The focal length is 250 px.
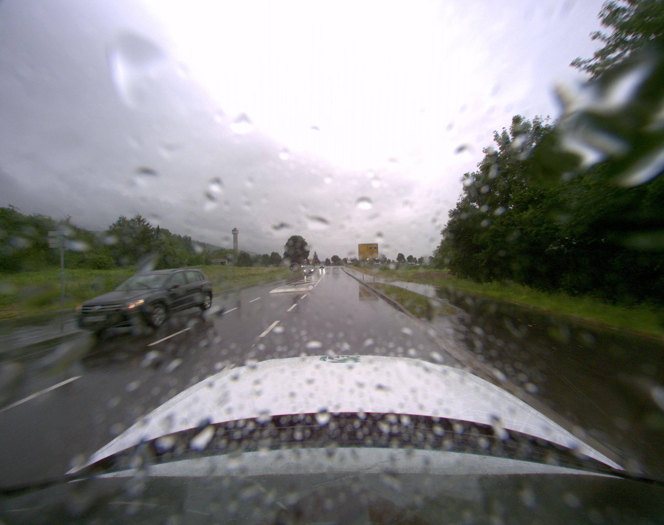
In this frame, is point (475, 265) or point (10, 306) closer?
point (10, 306)

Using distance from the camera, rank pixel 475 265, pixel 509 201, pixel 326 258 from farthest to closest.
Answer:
pixel 326 258, pixel 475 265, pixel 509 201

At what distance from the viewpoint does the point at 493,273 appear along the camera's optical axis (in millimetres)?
23701

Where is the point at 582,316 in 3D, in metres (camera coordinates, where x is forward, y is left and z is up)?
(6.51, -6.43, -1.44)

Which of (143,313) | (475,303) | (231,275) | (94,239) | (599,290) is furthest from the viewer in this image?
(94,239)

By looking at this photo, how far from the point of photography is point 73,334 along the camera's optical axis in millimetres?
7032

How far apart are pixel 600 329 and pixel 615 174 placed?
16.8ft

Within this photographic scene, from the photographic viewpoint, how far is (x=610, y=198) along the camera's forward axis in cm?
851

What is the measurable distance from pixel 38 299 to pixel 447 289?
20.5m

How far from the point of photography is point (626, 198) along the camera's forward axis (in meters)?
7.94

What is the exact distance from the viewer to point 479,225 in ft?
58.9

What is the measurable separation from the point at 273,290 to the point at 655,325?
1426cm

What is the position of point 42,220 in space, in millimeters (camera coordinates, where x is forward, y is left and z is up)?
(43481, 51468, 6949)

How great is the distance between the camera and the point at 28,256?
129 feet

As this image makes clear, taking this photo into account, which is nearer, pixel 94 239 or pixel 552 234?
pixel 552 234

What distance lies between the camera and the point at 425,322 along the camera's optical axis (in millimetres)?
6497

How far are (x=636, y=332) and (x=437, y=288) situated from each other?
1133 centimetres

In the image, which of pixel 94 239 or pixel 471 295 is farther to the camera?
pixel 94 239

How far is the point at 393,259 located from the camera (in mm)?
45257

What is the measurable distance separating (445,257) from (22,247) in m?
66.9

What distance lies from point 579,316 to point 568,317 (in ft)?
0.81

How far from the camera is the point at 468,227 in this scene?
72.0 feet

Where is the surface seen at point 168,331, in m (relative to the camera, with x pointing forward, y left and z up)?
(7.26, 4.91, -2.03)
